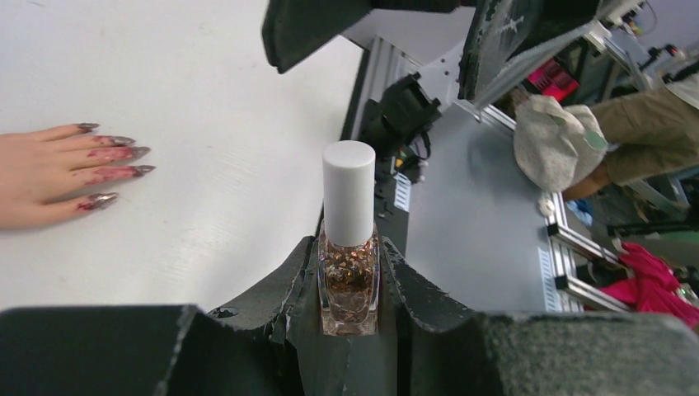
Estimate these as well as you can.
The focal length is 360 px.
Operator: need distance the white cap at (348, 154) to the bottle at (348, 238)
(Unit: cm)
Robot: around 2.7 cm
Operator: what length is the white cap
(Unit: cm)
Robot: around 3.3 cm
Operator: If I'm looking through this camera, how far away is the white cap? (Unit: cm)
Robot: around 10.4 cm
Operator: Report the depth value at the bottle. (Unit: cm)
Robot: around 11.4 cm
